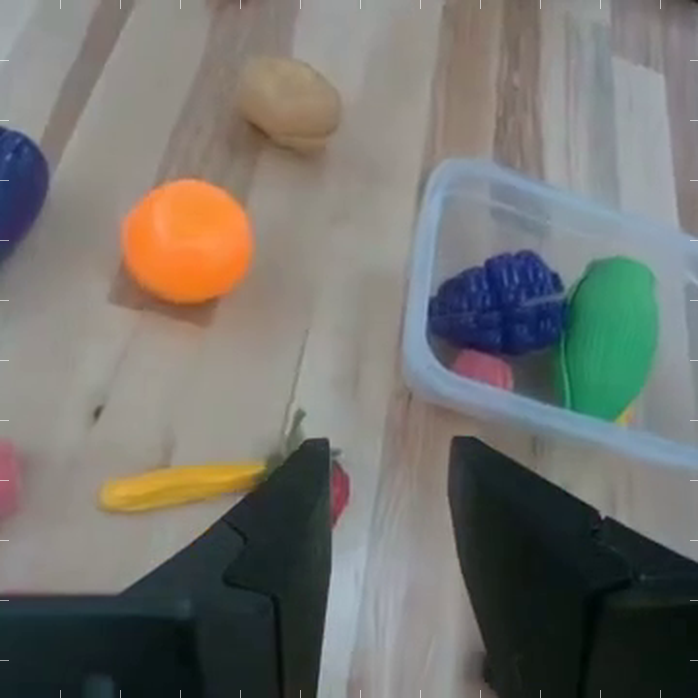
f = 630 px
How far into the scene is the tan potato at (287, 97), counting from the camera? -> Its depth is about 31.1 cm.
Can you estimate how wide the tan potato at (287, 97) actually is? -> Around 5.6 cm, I'd say.
